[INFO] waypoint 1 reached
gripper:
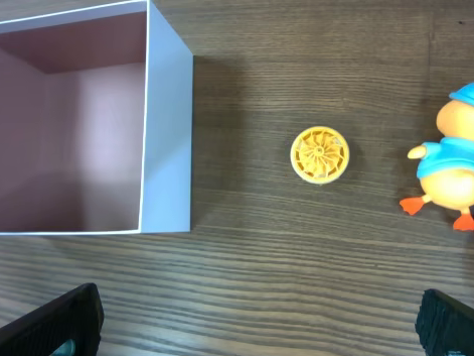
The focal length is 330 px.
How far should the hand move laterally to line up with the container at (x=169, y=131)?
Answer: 8.7 cm left
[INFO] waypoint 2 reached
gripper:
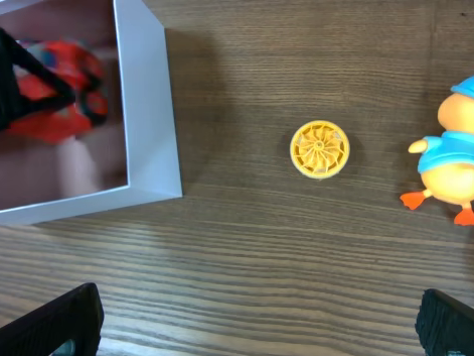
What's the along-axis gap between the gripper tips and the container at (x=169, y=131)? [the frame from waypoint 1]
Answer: 21.0 cm
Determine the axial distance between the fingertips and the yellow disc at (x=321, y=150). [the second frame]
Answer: 19.9 cm
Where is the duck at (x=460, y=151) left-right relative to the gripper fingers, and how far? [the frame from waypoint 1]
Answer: 15.1 cm right
